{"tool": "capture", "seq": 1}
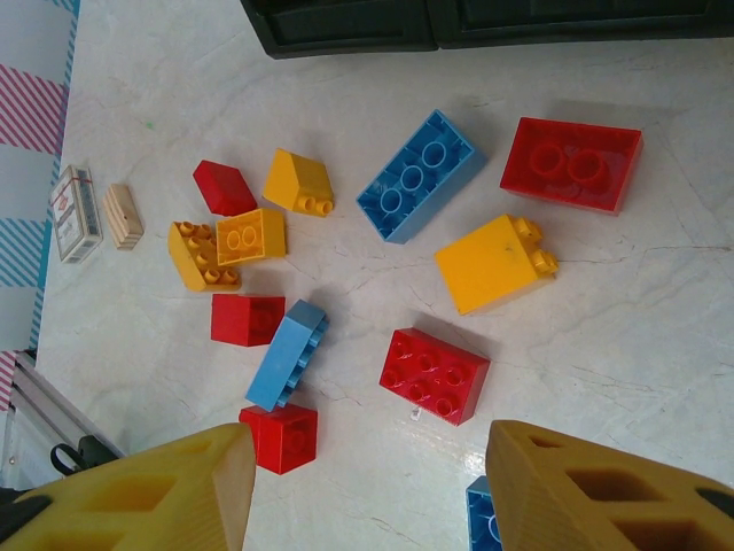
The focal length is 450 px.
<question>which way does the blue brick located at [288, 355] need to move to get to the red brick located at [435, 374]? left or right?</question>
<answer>Right.</answer>
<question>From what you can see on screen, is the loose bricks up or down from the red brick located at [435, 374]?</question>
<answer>Up.</answer>
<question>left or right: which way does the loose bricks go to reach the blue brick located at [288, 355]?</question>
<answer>Left.</answer>
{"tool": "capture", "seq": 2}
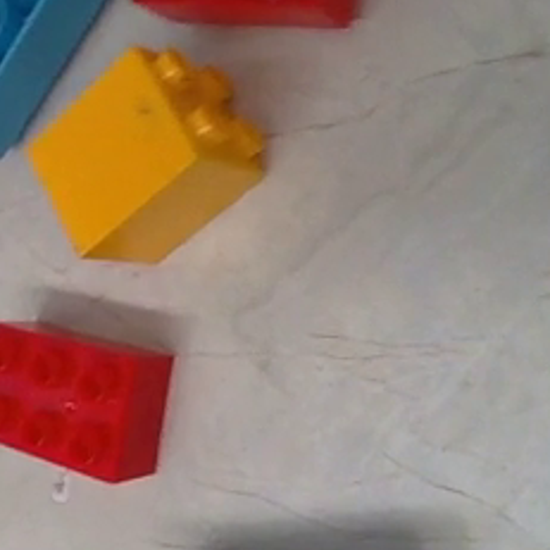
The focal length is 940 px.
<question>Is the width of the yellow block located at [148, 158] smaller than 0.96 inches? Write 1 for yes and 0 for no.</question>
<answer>0</answer>
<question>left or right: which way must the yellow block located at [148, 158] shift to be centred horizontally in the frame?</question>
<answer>Right.</answer>
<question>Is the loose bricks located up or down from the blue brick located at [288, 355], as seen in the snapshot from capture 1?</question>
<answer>Up.</answer>
